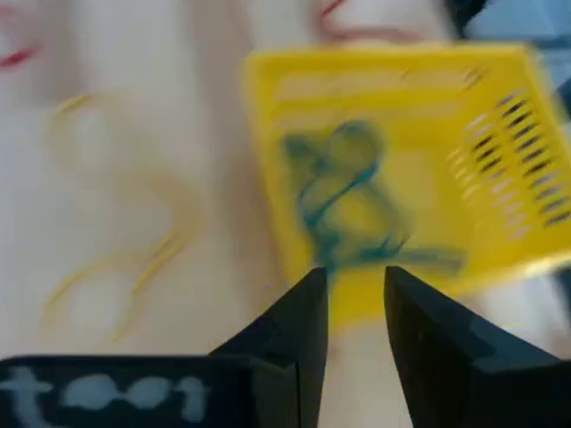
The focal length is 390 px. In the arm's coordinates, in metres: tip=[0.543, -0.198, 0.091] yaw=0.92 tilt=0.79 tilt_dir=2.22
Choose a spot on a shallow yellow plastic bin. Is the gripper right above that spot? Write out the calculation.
Shallow yellow plastic bin: pixel (424, 171)
Going straight down, the gripper lands at: (302, 324)
Gap right in the picture: about 0.071 m
Gap up in the picture: about 0.090 m
Picture right, in the arm's axes = (cos(yaw), sin(yaw)) = (cos(0.92), sin(0.92)) = (0.606, 0.796)
Picture up, in the arm's axes = (-sin(yaw), cos(yaw)) = (-0.796, 0.606)
Move = gap right * picture right + gap up * picture up = 0.071 * (0.606, 0.796) + 0.090 * (-0.796, 0.606) = (-0.029, 0.111) m
Goal = tip + move = (0.543, -0.198) + (-0.029, 0.111) = (0.514, -0.087) m
Length of the move = sqrt((-0.029)^2 + 0.111^2) = 0.115 m
Lined up (within 0.02 m)? 0.115 >= 0.02, so no
